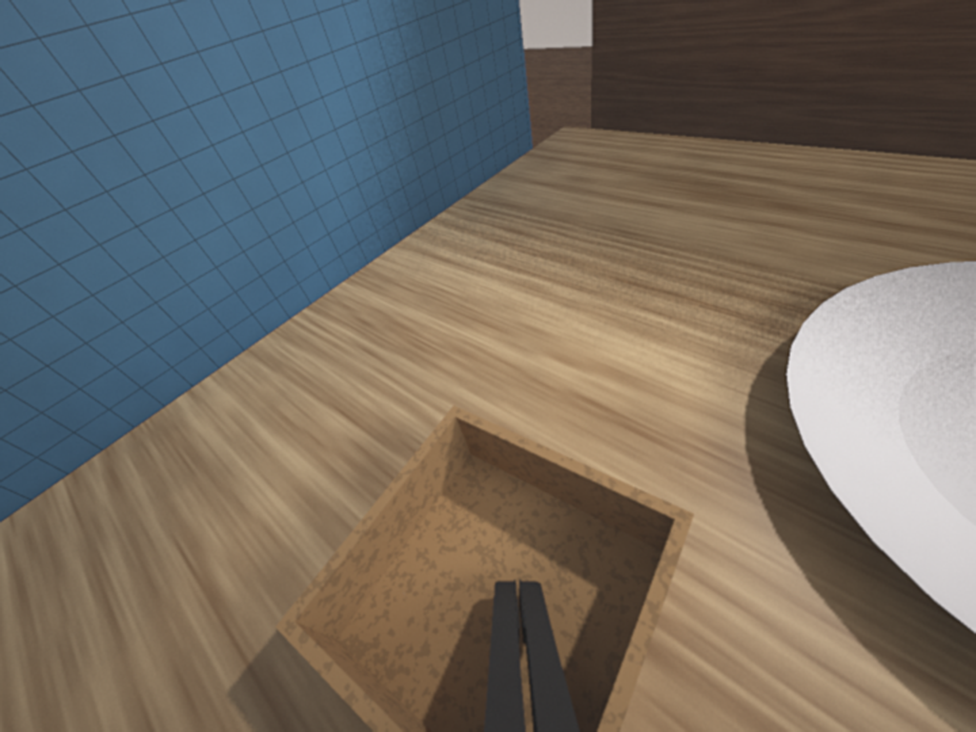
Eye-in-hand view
Compared with the fingertips, the tray at (446, 561) sits off to the side by 2.7 centimetres left.
Measured from the fingertips in the gripper frame, point (782, 461) lies 11.0 centimetres right, 3.4 centimetres up and 3.1 centimetres forward.
Counting only the direction the gripper points, the tray at (446, 561) is ahead of the jaw tips by 1.6 centimetres.
For a straight-on approach to point (686, 423), shift the end effector 8.0 centimetres right and 4.3 centimetres up.
With respect to the fingers, point (109, 221) is located on the left.
